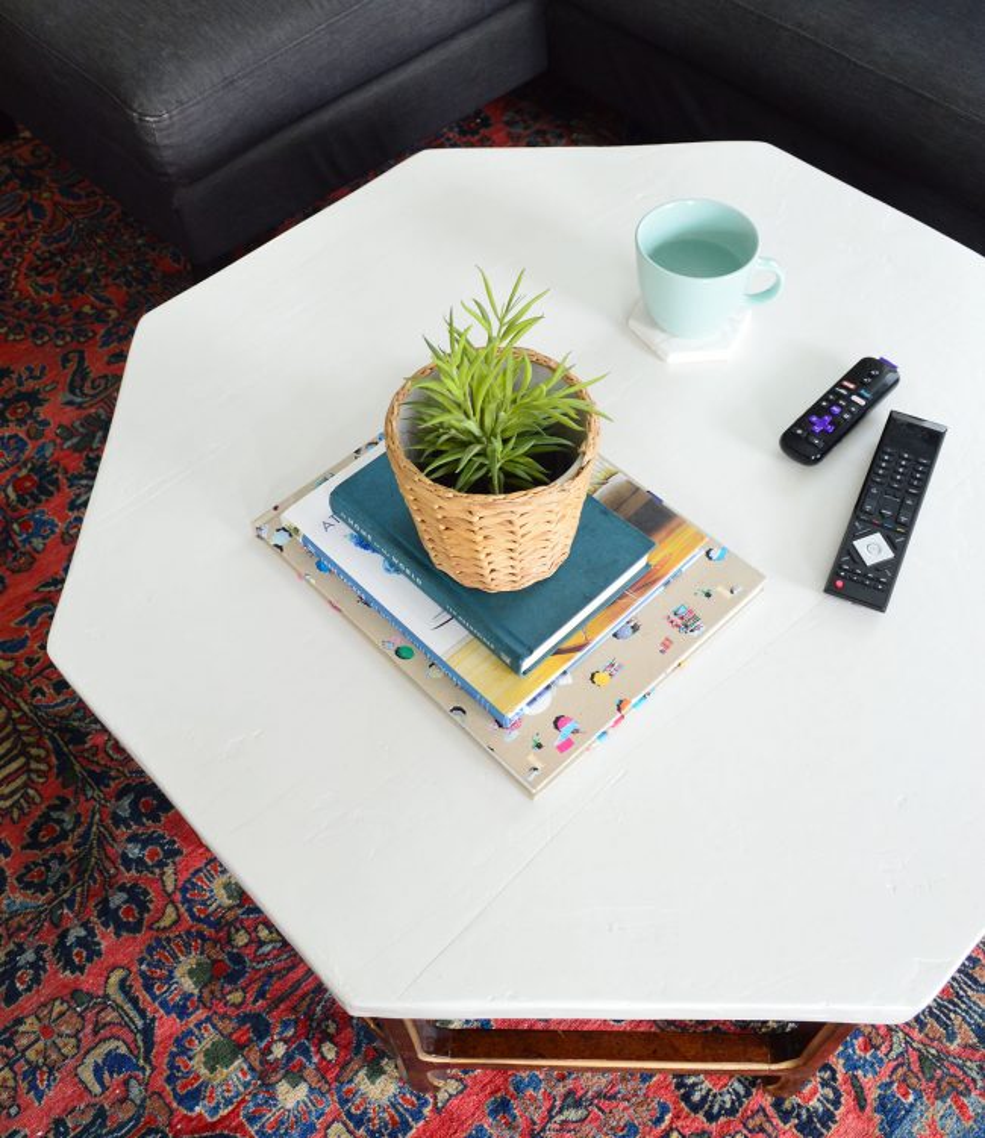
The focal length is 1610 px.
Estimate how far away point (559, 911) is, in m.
1.162
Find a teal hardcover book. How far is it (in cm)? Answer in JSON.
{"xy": [499, 611], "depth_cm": 123.2}
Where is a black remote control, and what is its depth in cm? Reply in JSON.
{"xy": [885, 511], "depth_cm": 132.8}
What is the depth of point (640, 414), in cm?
140.5
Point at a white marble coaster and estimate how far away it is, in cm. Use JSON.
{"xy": [688, 346], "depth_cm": 142.9}
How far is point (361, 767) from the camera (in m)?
1.225
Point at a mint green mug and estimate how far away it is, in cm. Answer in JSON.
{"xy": [699, 265], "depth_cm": 142.8}
